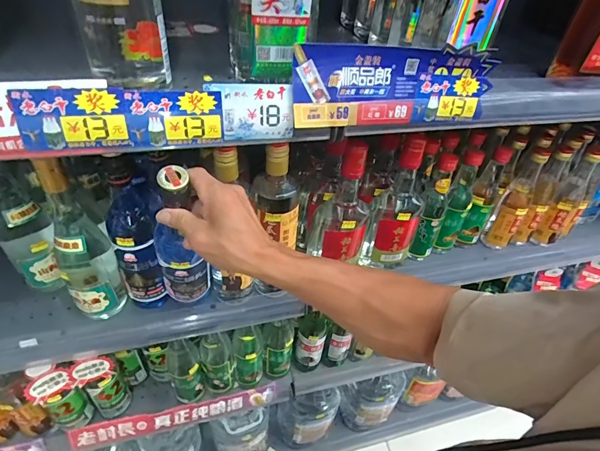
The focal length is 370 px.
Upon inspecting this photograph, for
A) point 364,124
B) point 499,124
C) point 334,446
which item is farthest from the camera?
point 334,446

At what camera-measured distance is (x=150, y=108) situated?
342 mm

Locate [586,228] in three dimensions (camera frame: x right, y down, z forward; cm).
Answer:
(63.5, 0.6, 81.2)

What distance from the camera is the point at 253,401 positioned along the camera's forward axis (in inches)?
32.25

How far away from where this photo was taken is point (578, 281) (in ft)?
3.09

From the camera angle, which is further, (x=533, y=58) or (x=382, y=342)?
(x=533, y=58)

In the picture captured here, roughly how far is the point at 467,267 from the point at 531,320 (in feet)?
1.55

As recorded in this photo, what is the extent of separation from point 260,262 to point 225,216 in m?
0.06

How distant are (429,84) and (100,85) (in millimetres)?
336

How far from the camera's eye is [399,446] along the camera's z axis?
126.9 cm

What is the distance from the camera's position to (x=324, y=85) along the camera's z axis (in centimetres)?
38.0

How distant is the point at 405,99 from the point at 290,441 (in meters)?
1.00

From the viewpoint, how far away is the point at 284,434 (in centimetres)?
105.0

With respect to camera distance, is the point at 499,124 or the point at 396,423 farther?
the point at 396,423

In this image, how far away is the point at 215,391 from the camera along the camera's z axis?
0.79 meters

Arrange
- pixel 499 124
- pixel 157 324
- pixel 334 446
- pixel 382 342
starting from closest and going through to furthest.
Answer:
1. pixel 382 342
2. pixel 499 124
3. pixel 157 324
4. pixel 334 446

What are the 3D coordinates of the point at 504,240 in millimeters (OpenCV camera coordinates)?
(406, 30, 730)

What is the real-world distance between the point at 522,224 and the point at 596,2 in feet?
1.25

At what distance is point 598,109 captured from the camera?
0.51m

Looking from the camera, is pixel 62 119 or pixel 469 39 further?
pixel 469 39

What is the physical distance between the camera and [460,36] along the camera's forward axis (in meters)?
0.41

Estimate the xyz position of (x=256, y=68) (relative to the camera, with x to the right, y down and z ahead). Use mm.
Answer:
(-44, -159, 371)

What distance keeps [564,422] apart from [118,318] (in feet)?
1.82
